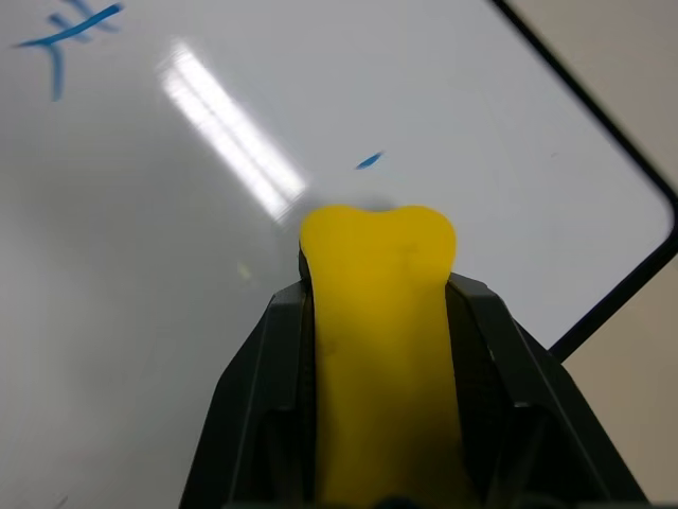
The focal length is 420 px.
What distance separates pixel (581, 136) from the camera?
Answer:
12 cm
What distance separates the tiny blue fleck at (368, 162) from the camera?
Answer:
12 cm
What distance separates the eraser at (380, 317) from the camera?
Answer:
9 cm
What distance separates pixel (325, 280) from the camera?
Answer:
9 cm
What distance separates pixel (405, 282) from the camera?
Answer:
9 cm
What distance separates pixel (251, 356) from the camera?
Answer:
7 cm
